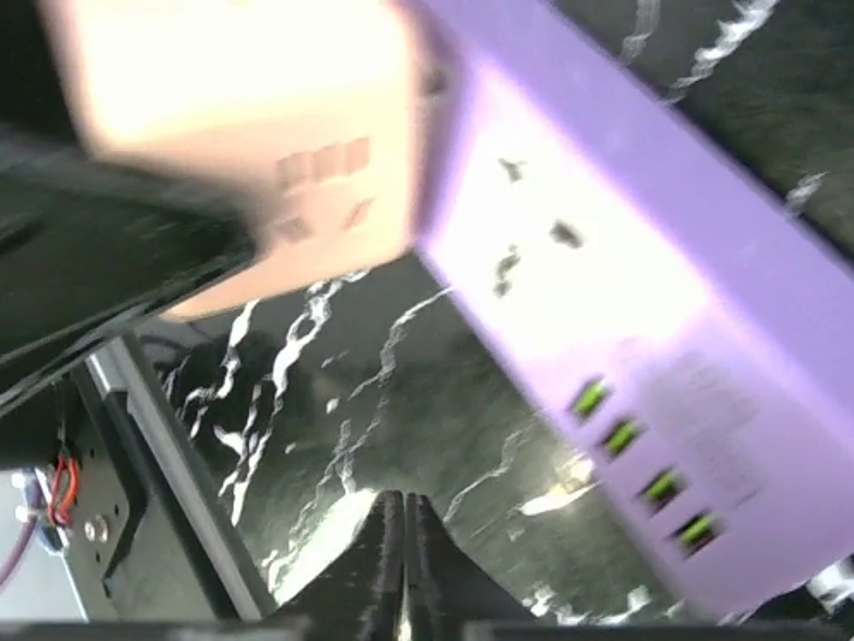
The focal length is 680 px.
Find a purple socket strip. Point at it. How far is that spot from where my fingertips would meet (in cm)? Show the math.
Where the fingertips would meet: pixel (404, 507), depth ≈ 14.9 cm
Purple socket strip: pixel (758, 408), depth ≈ 10.1 cm
Forward = object depth - fingertip depth = 10.1 - 14.9 = -4.8 cm
Right of the fingertips ≈ 5.4 cm
Down from the fingertips ≈ -2.1 cm
Distance = sqrt(forward^2 + right^2 + down^2) = sqrt((-4.8)^2 + 5.4^2 + (-2.1)^2) = 7.5 cm
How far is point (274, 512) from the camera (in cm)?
26.3
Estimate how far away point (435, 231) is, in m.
0.160
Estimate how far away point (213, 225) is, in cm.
11.4
